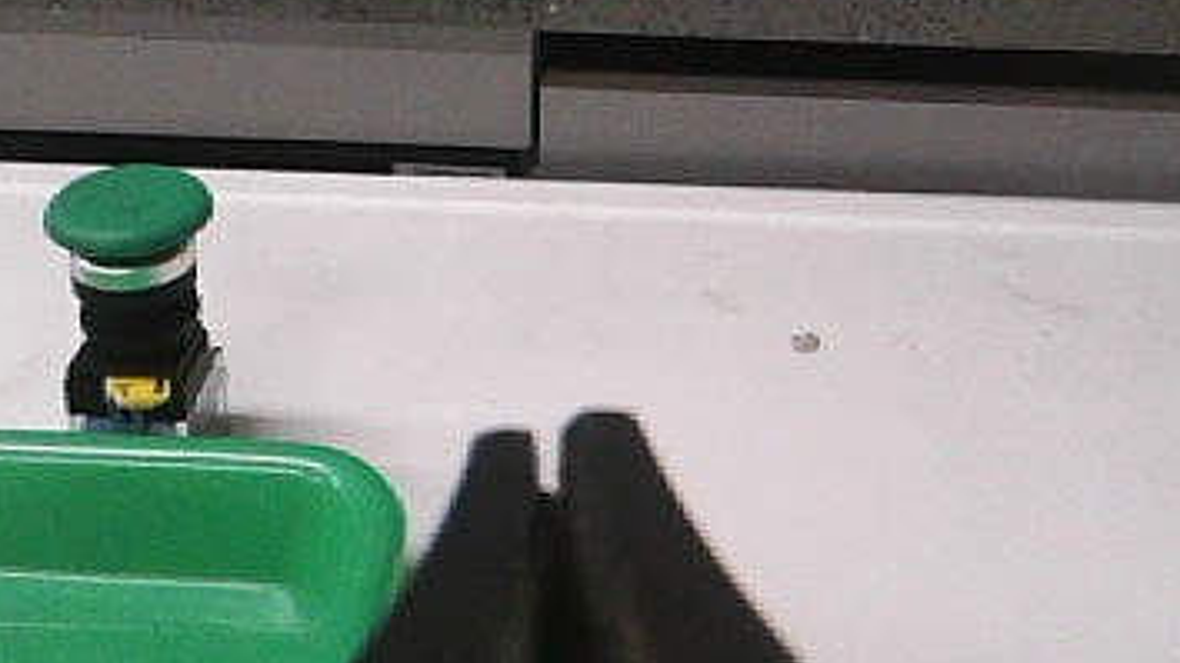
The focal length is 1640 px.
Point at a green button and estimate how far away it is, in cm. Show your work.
Pixel: (131, 211)
Endpoints: (48, 213), (211, 213)
Span in the image = 211 - 48 = 163 px
True span ~ 3.7 cm
Distance from the camera = focal length * true span / span in the image = 1640 * 3.7 / 163 = 37.2 cm
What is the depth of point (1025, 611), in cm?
37.4
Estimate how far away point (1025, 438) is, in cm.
43.3
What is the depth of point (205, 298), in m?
0.49
